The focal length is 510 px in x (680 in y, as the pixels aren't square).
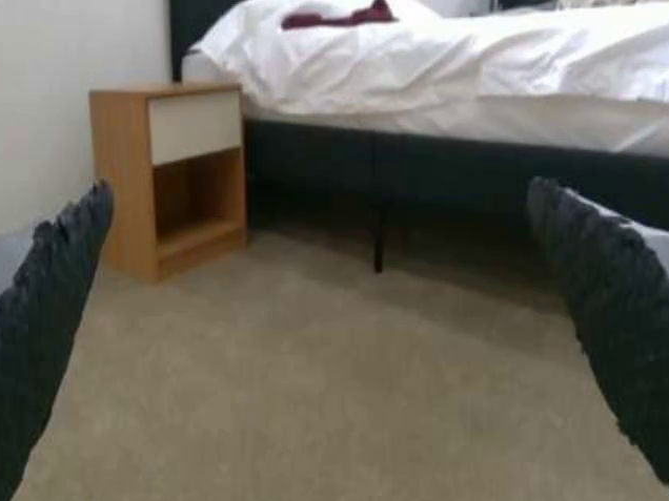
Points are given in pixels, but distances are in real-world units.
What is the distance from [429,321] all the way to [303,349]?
0.332m

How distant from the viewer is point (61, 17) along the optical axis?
1.672 meters

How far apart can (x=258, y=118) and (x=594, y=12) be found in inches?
40.79

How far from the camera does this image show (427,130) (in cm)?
141.8

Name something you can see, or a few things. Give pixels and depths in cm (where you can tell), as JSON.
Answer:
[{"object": "small wooden nightstand", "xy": [170, 175]}, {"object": "bed", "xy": [513, 65], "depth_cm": 125.0}]

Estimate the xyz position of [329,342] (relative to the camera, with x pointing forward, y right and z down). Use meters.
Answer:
(1.222, -0.015, 0.161)

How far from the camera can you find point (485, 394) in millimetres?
1061

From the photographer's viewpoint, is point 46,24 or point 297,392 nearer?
point 297,392

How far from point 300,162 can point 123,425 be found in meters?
0.944

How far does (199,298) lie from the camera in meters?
1.434

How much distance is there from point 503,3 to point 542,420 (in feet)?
12.868

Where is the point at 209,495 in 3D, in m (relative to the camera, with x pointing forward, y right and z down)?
(0.805, -0.196, 0.286)

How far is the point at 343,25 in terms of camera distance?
170.9cm

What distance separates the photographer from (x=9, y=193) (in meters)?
1.600

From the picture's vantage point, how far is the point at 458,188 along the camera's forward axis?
4.625 ft

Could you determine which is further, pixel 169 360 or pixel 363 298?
pixel 363 298

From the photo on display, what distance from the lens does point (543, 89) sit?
1211 millimetres

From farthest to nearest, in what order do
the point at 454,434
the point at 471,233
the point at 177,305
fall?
the point at 471,233, the point at 177,305, the point at 454,434
